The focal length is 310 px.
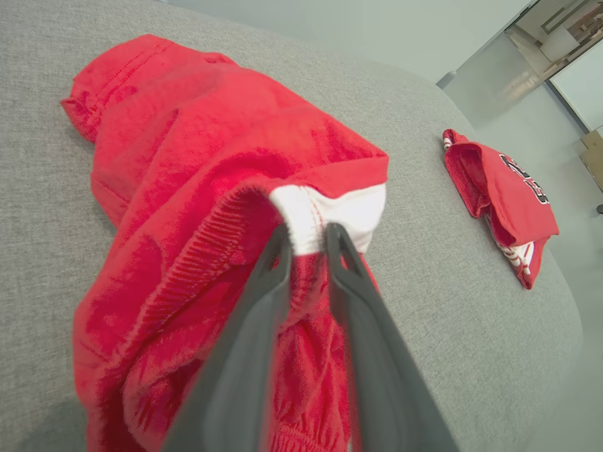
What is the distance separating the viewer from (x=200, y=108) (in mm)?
120

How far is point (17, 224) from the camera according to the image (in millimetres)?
131

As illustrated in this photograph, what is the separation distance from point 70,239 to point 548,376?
1.426ft

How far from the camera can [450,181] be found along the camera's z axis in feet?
1.16

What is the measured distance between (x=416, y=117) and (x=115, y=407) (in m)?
0.41

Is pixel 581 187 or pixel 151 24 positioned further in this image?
pixel 581 187

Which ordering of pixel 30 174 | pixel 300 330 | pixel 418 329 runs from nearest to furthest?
pixel 300 330, pixel 30 174, pixel 418 329

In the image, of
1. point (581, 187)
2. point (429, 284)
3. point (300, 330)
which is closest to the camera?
point (300, 330)

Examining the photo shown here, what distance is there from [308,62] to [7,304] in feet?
1.06

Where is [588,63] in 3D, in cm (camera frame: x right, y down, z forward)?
(278.1, -156.9, 277.2)

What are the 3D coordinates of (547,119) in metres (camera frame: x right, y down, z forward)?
(2.185, -0.945, 2.622)

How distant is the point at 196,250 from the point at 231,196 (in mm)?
20

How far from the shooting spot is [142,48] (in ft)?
0.60

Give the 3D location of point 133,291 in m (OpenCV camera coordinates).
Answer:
(-0.055, 0.022, 0.101)

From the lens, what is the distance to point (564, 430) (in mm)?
928

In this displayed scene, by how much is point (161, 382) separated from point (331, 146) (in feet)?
0.36

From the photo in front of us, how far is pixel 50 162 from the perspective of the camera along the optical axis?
5.84 inches

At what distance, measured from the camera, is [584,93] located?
2.82 meters

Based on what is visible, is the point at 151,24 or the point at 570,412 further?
the point at 570,412

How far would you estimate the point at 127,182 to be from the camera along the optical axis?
12.9 centimetres

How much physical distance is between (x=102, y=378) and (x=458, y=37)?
1.12 meters

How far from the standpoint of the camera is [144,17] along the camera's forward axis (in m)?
0.24

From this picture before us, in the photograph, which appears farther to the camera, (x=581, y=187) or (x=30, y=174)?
(x=581, y=187)
